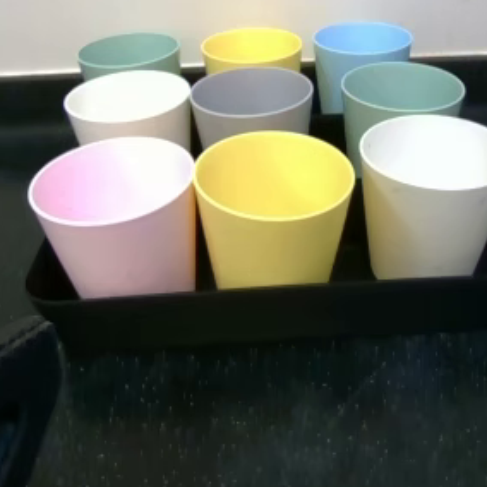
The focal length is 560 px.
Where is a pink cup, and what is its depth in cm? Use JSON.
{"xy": [108, 192], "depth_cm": 30.1}
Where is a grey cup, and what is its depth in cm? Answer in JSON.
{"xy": [246, 98], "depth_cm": 39.1}
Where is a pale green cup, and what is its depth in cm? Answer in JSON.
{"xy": [391, 88], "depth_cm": 40.1}
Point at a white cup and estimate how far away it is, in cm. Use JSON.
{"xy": [439, 162], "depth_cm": 33.0}
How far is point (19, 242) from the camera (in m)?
0.38
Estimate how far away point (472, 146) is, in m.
0.32
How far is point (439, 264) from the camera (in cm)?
29.5
